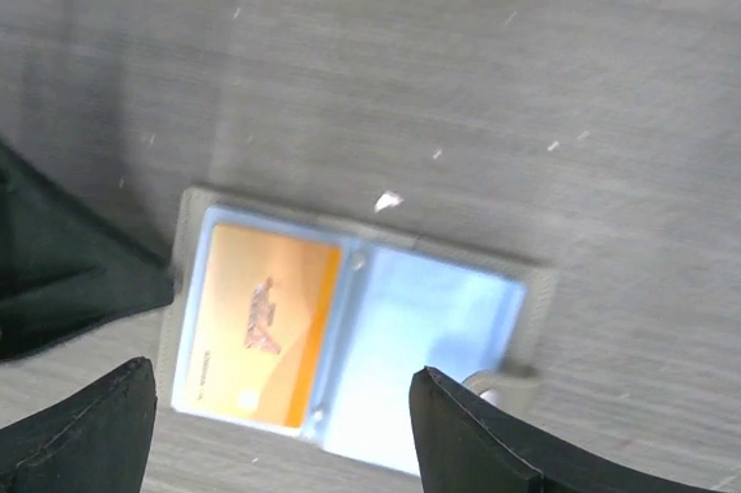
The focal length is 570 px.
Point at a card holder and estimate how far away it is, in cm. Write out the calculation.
Pixel: (325, 303)
Opposite edges: (321, 447), (371, 227)
Apparent span = sqrt((371 - 321)^2 + (447 - 227)^2) = 226 px
Real span ≈ 10.1 cm
Distance from the camera = focal length * real span / apparent span = 570 * 10.1 / 226 = 25.5 cm
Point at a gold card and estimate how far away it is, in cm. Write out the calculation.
Pixel: (272, 273)
Opposite edges: (244, 419), (278, 234)
Apparent span = sqrt((278 - 244)^2 + (419 - 234)^2) = 188 px
Real span ≈ 8.5 cm
Distance from the camera = focal length * real span / apparent span = 570 * 8.5 / 188 = 25.8 cm
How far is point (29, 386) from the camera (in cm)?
28.4
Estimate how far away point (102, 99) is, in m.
0.243
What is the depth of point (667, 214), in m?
0.223
